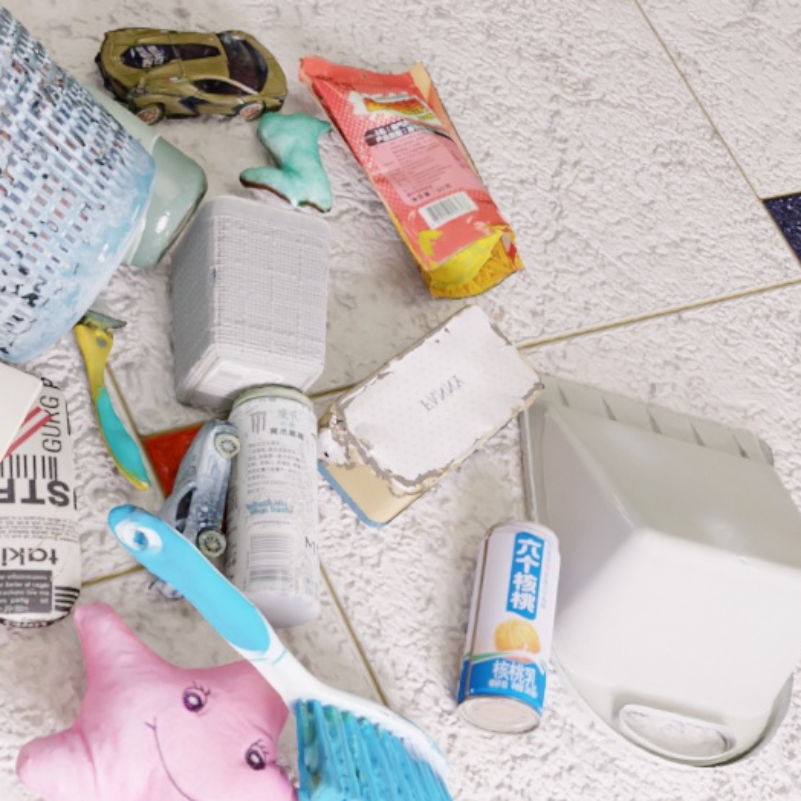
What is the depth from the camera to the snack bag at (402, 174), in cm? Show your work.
Edges: (319, 57), (465, 297)
Real span parallel to the image plane ≈ 21.2 cm
Span in pixels = √((465 - 319)² + (297 - 57)²) = 281 px
Focal length ≈ 1400 px
Depth = focal length · real span / span in pixels = 1400 · 21.2 / 281 = 105.6 cm
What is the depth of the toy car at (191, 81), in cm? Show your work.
Edges: (100, 74), (284, 74)
Real span parallel to the image plane ≈ 13.6 cm
Span in pixels = 284 - 100 = 184 px
Depth = focal length · real span / span in pixels = 1400 · 13.6 / 184 = 103.5 cm
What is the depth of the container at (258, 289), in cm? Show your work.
Edges: (221, 195), (221, 410)
Real span parallel to the image plane ≈ 14.2 cm
Span in pixels = 410 - 195 = 215 px
Depth = focal length · real span / span in pixels = 1400 · 14.2 / 215 = 92.5 cm
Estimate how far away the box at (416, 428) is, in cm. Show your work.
Edges: (332, 487), (508, 341)
Real span parallel to the image plane ≈ 15.7 cm
Span in pixels = √((508 - 332)² + (487 - 341)²) = 229 px
Depth = focal length · real span / span in pixels = 1400 · 15.7 / 229 = 96.0 cm
